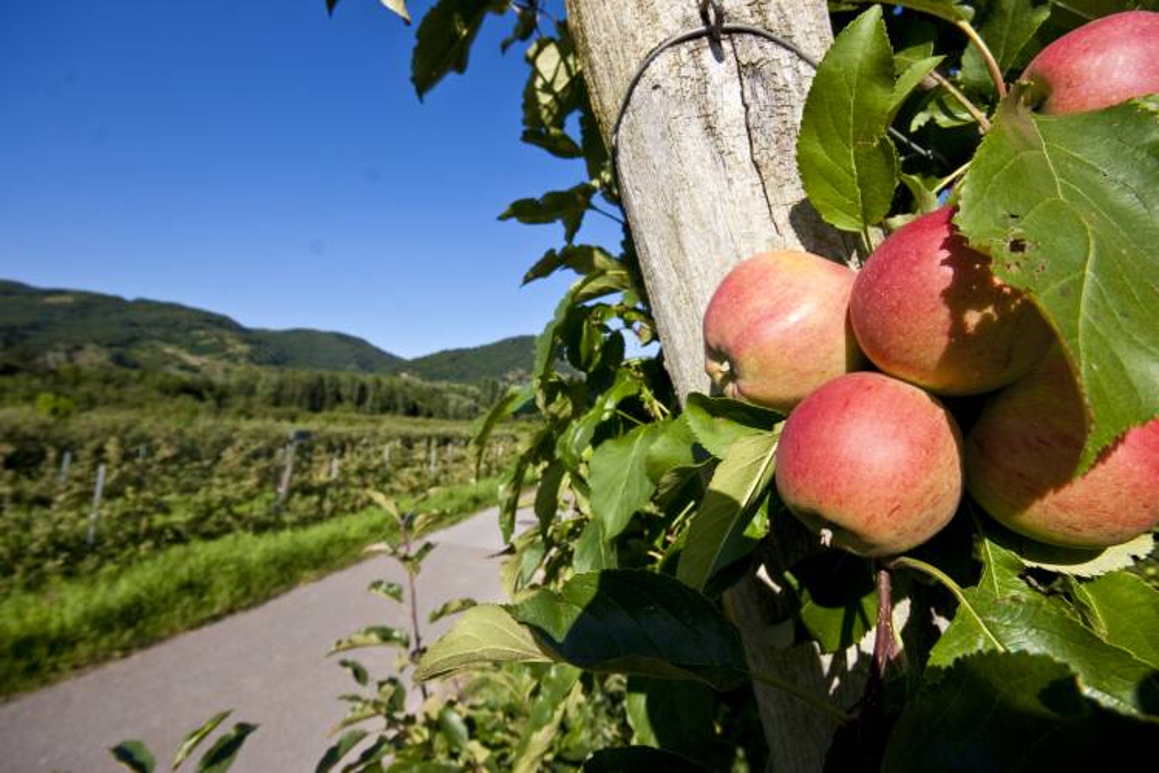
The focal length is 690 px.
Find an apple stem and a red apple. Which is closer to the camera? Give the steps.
Apple stem: pixel (985, 56), depth ≈ 28.2 cm
Red apple: pixel (943, 313), depth ≈ 22.9 cm
Compare the depths: 22.9 < 28.2
Closer to the camera: red apple
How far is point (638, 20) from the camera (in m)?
0.34
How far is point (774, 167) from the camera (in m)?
0.32
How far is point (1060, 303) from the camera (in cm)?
18.9
